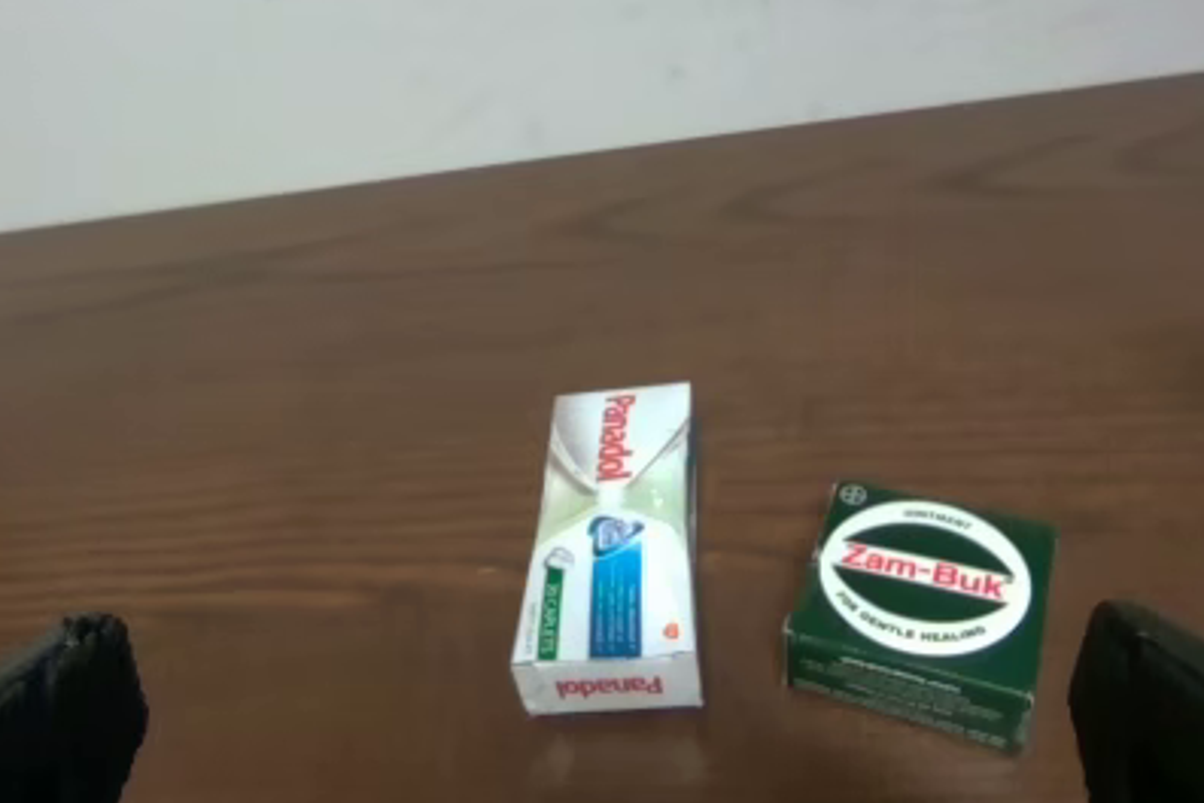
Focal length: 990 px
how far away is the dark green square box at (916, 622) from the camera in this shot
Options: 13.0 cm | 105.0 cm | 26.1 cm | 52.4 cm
26.1 cm

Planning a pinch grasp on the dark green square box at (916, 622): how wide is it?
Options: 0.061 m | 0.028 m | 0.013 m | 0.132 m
0.061 m

